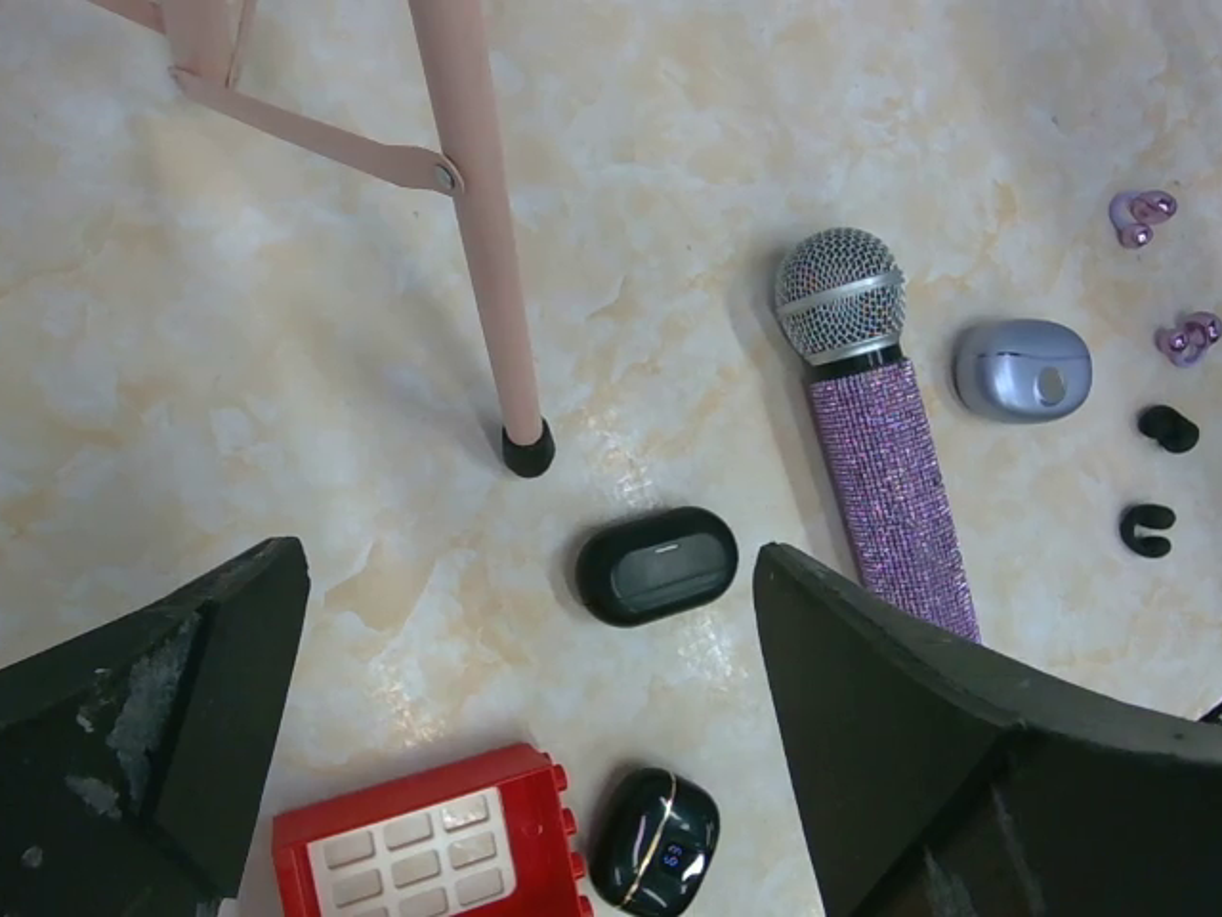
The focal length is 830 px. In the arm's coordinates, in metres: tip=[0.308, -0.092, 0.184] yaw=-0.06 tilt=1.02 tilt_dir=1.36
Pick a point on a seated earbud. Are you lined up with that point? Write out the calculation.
Seated earbud: pixel (1142, 516)
Spot straight below the gripper: (413, 565)
Offset right in the picture ≈ 0.354 m
Offset up in the picture ≈ 0.024 m
Picture right, in the arm's axes = (cos(yaw), sin(yaw)) = (cos(-0.06), sin(-0.06)) = (0.998, -0.060)
Picture up, in the arm's axes = (-sin(yaw), cos(yaw)) = (0.060, 0.998)
Move = offset right × picture right + offset up × picture up = 0.354 × (0.998, -0.060) + 0.024 × (0.060, 0.998) = (0.355, 0.003) m
Goal = tip + move = (0.308, -0.092) + (0.355, 0.003) = (0.663, -0.089) m
Length of the move = √(0.355² + 0.003²) = 0.355 m
Lined up (within 0.02 m)? 0.355 ≥ 0.02, so no
